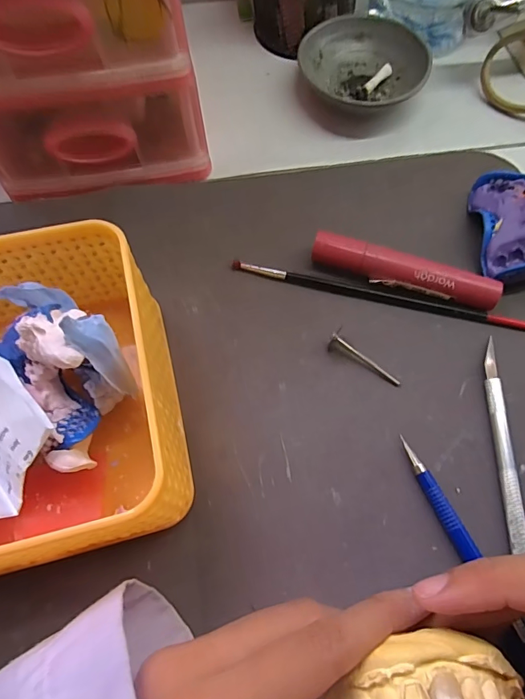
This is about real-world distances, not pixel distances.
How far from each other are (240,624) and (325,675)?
0.105 ft

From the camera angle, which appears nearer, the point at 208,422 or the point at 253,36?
the point at 208,422

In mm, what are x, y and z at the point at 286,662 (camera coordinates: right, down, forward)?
(7, 90, 110)

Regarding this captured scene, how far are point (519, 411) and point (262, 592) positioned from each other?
0.521 feet

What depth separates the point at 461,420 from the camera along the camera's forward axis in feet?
0.68

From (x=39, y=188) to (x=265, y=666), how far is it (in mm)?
291

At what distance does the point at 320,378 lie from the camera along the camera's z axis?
0.22 meters

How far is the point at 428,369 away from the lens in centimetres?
22.3

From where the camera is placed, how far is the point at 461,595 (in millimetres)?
107

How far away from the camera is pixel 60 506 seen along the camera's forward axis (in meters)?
0.18

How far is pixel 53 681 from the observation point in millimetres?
124

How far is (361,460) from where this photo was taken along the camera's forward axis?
7.93 inches

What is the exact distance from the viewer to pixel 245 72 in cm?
34.3

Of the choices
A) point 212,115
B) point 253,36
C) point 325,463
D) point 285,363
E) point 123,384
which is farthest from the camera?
point 253,36

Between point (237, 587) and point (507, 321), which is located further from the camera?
point (507, 321)

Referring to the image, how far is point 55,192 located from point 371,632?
29.9cm

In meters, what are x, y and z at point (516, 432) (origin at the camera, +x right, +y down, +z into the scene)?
(0.131, 0.044, 0.203)

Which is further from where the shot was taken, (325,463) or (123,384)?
(325,463)

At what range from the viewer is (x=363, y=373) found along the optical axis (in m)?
0.22

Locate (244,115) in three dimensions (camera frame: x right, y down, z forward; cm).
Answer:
(-1.1, -16.7, 32.4)

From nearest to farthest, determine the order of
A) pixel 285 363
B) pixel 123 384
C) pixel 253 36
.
1. pixel 123 384
2. pixel 285 363
3. pixel 253 36

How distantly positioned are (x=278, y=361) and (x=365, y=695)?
152 mm

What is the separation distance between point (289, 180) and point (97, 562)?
25.0cm
